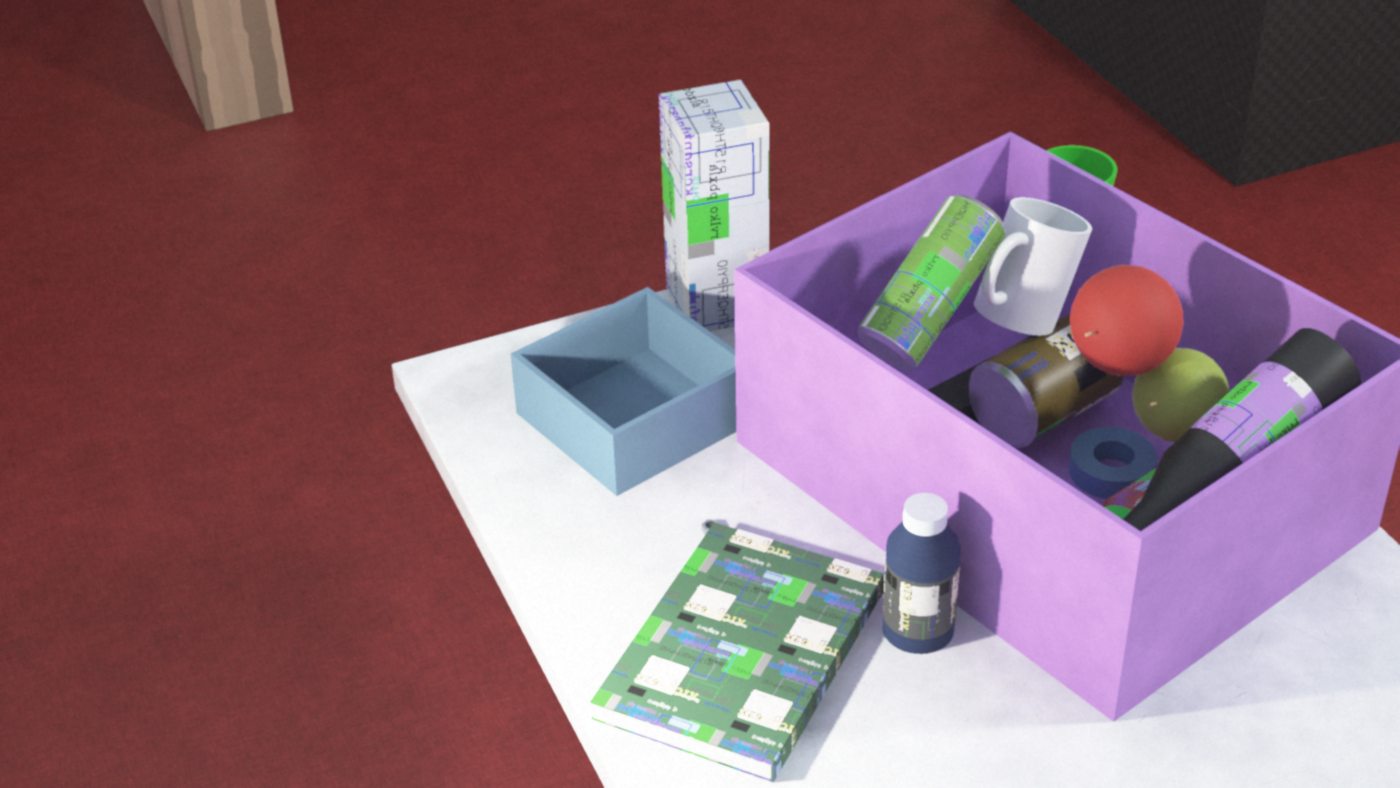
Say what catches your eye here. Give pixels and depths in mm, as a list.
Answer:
- bin [626, 384]: 1704 mm
- mug [1032, 266]: 1574 mm

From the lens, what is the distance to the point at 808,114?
3.410 meters

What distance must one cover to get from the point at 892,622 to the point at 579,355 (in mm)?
389

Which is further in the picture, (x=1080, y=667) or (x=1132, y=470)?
(x=1132, y=470)

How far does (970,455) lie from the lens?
1403mm

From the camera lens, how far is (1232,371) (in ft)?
5.226

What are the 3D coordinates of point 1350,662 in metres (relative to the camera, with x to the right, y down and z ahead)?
(0.460, 0.190, 1.441)

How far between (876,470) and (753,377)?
0.456ft

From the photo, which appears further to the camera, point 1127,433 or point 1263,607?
point 1127,433

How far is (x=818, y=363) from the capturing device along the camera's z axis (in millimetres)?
1504

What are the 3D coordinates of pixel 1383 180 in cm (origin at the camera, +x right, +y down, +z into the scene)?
(107.8, -33.7, 321.3)

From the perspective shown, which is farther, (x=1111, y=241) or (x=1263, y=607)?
(x=1111, y=241)

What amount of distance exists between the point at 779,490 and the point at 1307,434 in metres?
0.414

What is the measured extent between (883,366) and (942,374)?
0.893 feet

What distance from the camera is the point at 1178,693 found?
1421 mm

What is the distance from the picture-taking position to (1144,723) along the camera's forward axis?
1400 millimetres

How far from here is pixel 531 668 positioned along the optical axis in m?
2.421

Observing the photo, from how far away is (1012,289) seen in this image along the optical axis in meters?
1.585
